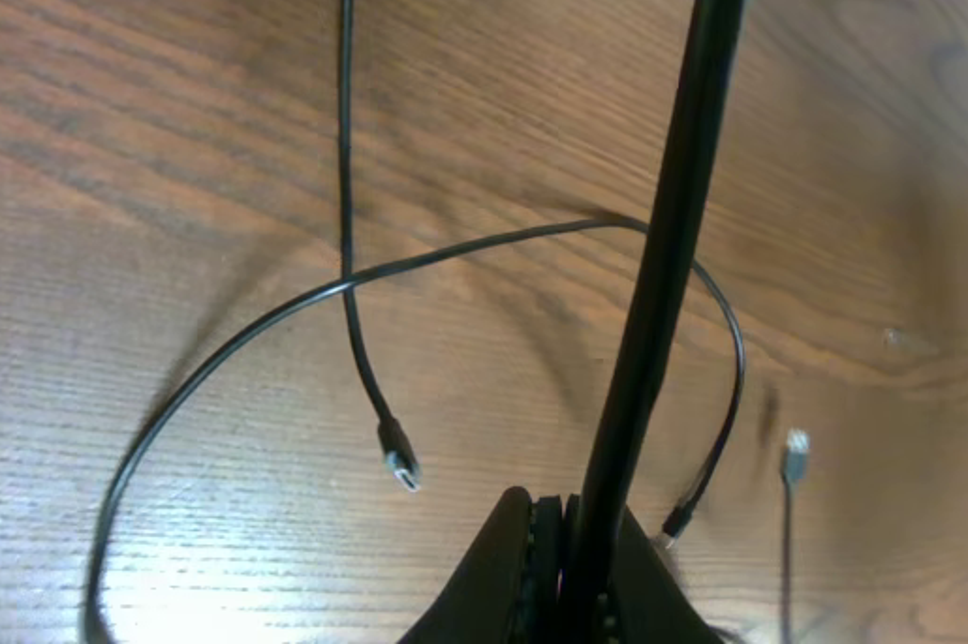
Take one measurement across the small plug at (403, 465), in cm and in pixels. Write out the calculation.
Actual size ≈ 3.6 cm
Endpoints: (382, 421), (416, 490)
Size in the image = √((416 - 382)² + (490 - 421)²) = 77 px
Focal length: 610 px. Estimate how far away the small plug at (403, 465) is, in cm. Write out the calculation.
Depth = focal length × actual size / size in the image = 610 × 3.6 / 77 = 28.5 cm
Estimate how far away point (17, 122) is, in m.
0.204
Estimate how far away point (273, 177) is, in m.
0.245
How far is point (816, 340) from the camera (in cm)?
43.3
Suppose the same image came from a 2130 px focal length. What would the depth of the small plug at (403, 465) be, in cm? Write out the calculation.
Depth = focal length × actual size / size in the image = 2130 × 3.6 / 77 = 99.6 cm
